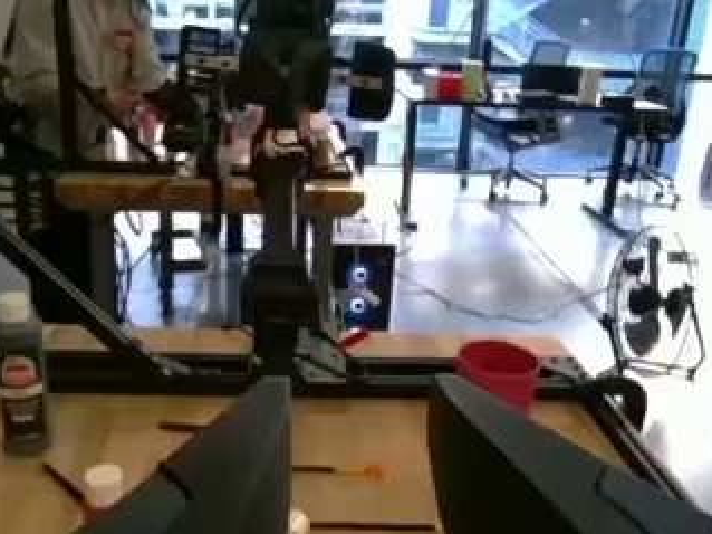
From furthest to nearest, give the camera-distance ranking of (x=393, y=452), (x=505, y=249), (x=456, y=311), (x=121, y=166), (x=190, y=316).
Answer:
1. (x=505, y=249)
2. (x=456, y=311)
3. (x=190, y=316)
4. (x=121, y=166)
5. (x=393, y=452)

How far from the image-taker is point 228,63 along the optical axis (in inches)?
24.10

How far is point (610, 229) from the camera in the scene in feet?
15.292

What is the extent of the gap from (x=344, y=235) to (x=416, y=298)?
839 millimetres

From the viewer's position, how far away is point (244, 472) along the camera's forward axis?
7.3 cm

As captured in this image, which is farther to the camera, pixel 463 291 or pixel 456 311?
pixel 463 291

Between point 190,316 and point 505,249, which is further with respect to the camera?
point 505,249

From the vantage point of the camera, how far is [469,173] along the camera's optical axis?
15.457 ft

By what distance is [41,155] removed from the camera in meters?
1.868

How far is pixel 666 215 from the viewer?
4801mm

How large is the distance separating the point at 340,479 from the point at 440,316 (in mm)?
2496

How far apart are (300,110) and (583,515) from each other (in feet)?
1.720

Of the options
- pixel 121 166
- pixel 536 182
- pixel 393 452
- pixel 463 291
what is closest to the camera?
pixel 393 452

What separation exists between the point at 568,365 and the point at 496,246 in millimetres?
3308

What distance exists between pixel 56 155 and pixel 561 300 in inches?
92.95

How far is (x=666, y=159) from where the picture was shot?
494.7cm

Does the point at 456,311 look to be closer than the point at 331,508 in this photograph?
No

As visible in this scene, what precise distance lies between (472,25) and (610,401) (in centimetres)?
390.3

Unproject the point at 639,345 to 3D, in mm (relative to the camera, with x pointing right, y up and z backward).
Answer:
(982, -274, -2592)

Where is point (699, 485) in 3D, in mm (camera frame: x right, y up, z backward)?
(1010, -647, -2188)

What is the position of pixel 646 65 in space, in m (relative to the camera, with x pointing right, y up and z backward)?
(1.822, 1.265, -4.745)

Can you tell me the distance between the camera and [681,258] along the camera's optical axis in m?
2.784

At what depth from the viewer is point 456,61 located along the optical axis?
4372 millimetres
